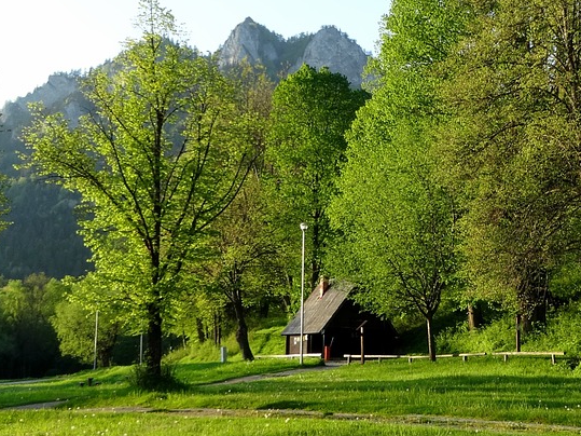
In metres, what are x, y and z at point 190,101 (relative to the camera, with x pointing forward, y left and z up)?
(21.68, 2.96, 3.55)

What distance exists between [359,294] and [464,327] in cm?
601

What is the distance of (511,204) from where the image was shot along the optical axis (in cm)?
1869

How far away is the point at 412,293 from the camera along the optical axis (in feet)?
95.0

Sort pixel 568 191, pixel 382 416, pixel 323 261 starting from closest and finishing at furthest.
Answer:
pixel 382 416, pixel 568 191, pixel 323 261

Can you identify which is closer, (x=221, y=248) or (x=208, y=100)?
(x=208, y=100)

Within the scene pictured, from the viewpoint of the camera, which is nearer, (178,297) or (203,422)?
(203,422)

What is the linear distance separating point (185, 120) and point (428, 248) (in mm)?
11918

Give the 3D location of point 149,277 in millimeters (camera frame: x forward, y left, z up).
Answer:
(20543, 3938, -1724)

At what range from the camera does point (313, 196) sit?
45.1 meters

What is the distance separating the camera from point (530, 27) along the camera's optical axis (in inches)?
740

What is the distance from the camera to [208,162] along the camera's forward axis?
863 inches

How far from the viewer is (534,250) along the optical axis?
1848 cm

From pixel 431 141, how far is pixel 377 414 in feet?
55.7

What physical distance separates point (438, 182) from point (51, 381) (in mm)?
37069

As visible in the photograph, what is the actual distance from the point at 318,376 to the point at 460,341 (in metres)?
11.0

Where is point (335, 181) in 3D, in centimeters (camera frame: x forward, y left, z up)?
(3945, -270, 209)

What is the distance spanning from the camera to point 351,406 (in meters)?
14.4

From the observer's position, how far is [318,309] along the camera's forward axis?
40.6 meters

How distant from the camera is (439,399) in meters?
14.3

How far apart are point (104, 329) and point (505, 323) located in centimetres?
5628

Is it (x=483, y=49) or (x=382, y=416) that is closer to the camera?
(x=382, y=416)

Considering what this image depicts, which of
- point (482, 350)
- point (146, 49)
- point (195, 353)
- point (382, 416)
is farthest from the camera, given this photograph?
point (195, 353)
